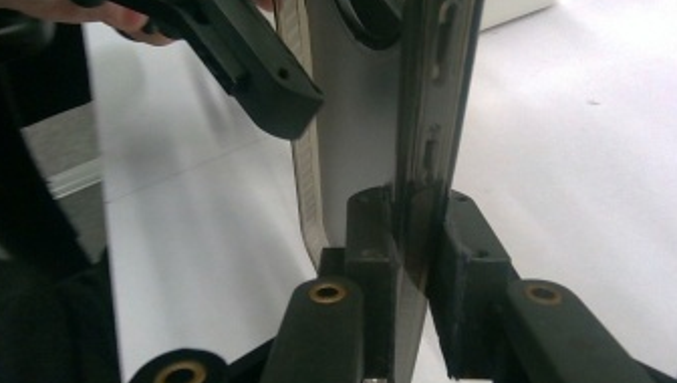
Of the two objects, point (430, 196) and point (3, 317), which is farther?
point (3, 317)

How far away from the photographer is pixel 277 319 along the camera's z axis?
22.8 cm

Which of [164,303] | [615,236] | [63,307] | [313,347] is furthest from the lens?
[63,307]

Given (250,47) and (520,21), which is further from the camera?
(520,21)

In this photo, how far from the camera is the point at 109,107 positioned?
36.0cm

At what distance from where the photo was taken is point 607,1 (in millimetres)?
342

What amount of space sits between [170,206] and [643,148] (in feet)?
0.97

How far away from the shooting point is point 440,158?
0.248 ft

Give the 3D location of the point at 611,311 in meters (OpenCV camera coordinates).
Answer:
(0.131, 0.057, 0.199)

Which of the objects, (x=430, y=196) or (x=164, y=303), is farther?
(x=164, y=303)

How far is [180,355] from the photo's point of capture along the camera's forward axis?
6.0 centimetres

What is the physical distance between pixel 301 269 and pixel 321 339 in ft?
0.61

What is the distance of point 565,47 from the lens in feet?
1.04

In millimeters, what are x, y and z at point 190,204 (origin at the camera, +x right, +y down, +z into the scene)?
(-94, 9, 285)

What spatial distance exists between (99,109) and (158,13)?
277 millimetres

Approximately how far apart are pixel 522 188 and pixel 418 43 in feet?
0.69

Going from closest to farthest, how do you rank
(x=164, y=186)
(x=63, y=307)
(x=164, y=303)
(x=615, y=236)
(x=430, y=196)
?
(x=430, y=196)
(x=615, y=236)
(x=164, y=303)
(x=164, y=186)
(x=63, y=307)

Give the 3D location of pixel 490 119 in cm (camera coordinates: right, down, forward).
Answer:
(10.1, -4.7, 28.6)

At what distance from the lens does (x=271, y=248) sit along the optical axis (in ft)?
0.84

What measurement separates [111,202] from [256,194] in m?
0.10

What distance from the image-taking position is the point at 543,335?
0.06 m

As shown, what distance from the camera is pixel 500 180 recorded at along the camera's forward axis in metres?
0.26
